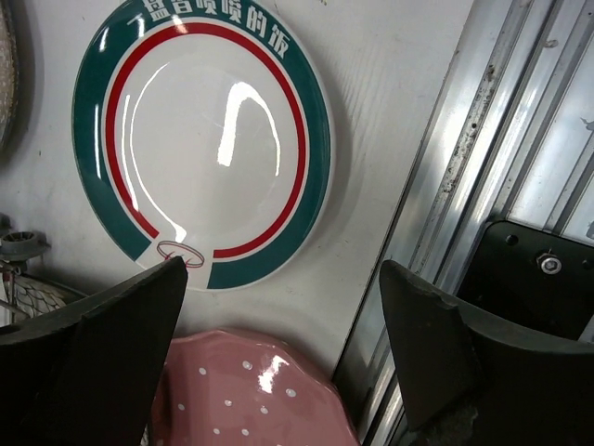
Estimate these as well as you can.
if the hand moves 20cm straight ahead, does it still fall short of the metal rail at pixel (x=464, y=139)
no

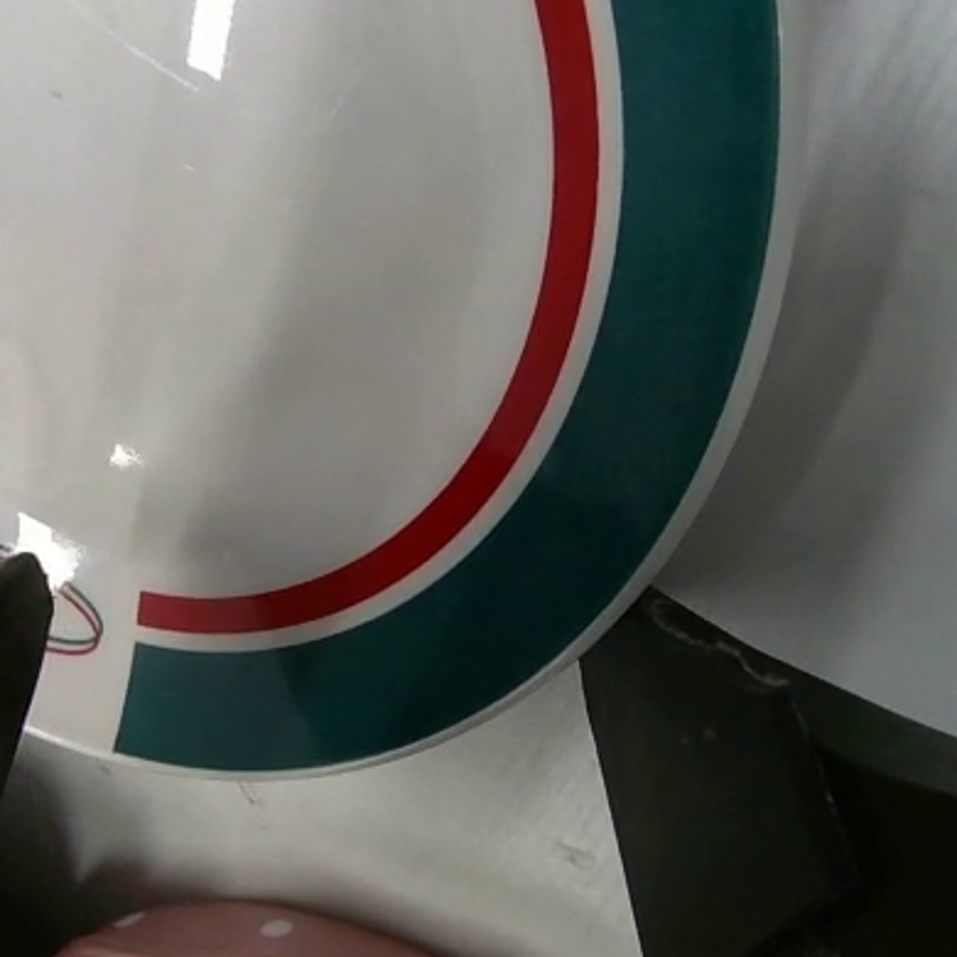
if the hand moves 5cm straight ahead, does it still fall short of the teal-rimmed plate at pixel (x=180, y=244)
no

